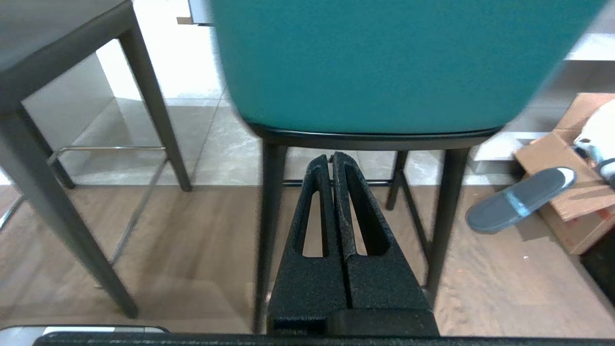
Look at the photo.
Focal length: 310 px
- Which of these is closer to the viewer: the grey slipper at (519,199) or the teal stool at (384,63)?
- The teal stool sits closer.
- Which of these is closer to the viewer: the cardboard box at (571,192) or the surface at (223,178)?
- The cardboard box at (571,192) sits closer.
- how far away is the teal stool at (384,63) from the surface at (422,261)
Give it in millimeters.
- I get 723 millimeters.
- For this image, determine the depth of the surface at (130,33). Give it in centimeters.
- 64.6 centimeters.
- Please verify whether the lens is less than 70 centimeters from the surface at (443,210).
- Yep
